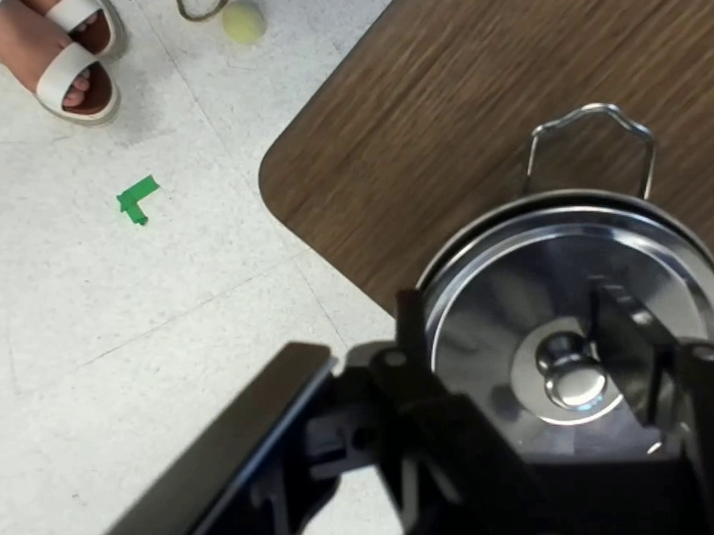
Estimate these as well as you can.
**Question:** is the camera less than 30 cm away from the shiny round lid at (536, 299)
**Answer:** Yes

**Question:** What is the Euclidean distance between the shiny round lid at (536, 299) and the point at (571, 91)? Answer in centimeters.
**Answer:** 6.7 cm

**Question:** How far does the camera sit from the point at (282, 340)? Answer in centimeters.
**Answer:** 97.3 cm

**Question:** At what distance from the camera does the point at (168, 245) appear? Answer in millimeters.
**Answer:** 954 mm

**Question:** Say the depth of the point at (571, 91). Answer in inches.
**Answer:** 6.9 in

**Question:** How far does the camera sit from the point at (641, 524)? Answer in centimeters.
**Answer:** 7.9 cm

